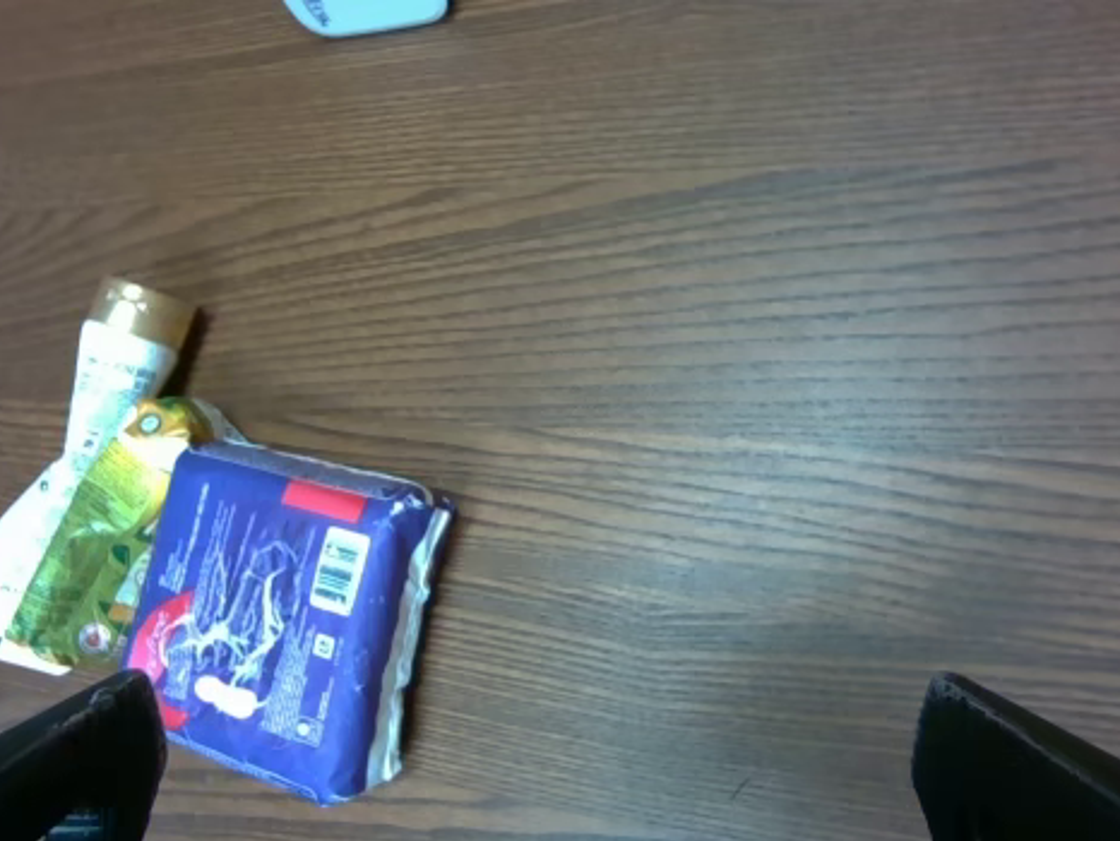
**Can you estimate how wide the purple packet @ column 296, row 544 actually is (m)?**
About 0.124 m

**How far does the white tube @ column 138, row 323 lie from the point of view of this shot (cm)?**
About 39.0 cm

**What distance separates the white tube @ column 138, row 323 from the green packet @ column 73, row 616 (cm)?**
About 14.4 cm

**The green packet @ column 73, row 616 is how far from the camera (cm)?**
About 35.8 cm

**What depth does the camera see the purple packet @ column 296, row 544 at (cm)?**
About 32.2 cm

